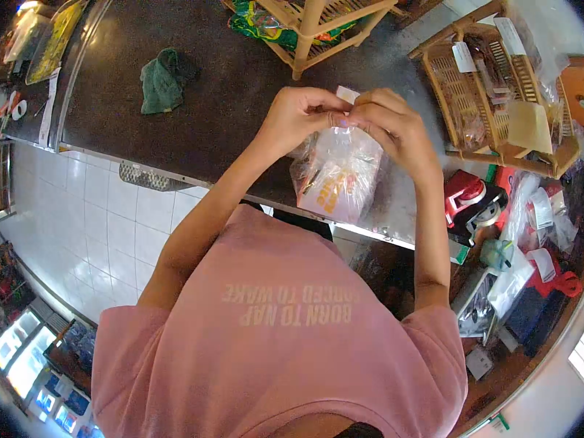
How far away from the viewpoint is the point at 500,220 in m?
0.474

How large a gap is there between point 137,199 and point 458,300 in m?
1.696

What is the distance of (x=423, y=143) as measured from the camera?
19.9 centimetres

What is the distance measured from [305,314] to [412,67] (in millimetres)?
577

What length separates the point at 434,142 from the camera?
438 millimetres

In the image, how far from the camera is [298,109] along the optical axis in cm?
22.0

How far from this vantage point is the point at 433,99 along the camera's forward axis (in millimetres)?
408

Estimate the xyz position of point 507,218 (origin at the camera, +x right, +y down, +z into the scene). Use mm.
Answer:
(675, 0, 461)

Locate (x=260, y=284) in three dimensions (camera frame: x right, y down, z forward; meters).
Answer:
(-0.030, 0.063, 0.209)

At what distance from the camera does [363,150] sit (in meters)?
0.331

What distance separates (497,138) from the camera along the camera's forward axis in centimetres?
26.2

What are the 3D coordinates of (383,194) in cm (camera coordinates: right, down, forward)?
(20.3, -5.5, 47.2)

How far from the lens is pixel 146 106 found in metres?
0.370

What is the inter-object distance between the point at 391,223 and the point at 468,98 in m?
0.415

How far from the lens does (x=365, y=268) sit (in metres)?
1.341

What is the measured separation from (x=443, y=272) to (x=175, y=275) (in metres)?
0.378
